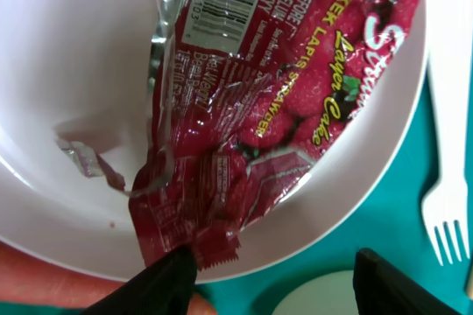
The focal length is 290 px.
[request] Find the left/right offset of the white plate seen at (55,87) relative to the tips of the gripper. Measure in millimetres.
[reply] I'd say 84 mm to the left.
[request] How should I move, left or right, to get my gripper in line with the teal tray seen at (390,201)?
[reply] The teal tray seen at (390,201)? right.
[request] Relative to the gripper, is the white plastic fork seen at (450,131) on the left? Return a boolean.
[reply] False
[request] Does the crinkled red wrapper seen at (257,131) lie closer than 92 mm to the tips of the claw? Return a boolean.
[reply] True
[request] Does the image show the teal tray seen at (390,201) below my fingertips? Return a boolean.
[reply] False.
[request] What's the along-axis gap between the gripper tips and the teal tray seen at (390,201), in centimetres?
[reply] Roughly 5.7 cm ahead of the tips.
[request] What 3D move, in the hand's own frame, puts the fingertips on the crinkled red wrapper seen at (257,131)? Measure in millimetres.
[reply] It's 5 mm to the left, 39 mm up and 18 mm forward in the gripper's frame.
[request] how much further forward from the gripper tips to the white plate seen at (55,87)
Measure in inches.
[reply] About 1.5 in.
